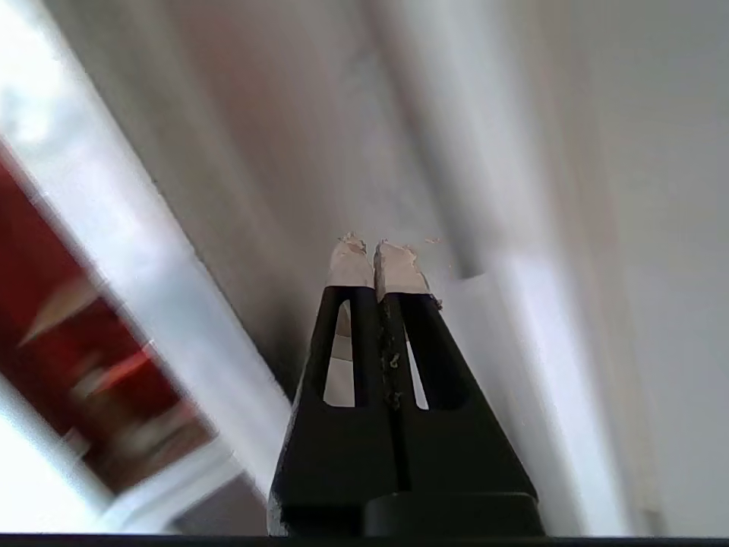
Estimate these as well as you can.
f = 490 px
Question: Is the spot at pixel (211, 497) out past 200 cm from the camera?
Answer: no

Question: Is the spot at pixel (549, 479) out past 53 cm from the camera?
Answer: yes

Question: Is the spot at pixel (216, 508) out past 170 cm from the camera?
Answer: no

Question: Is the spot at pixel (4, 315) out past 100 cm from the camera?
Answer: no

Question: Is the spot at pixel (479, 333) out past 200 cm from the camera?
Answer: no

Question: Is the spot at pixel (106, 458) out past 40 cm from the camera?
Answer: yes

